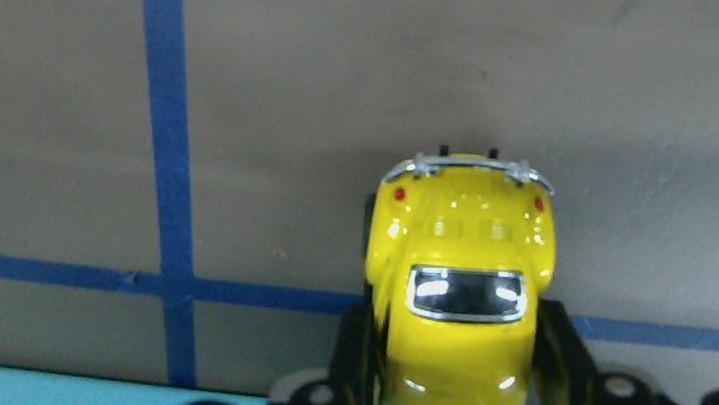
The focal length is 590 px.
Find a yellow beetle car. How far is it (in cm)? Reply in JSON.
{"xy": [460, 250], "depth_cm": 13.4}
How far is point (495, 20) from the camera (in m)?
0.152
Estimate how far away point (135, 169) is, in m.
0.173
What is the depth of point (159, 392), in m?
0.207
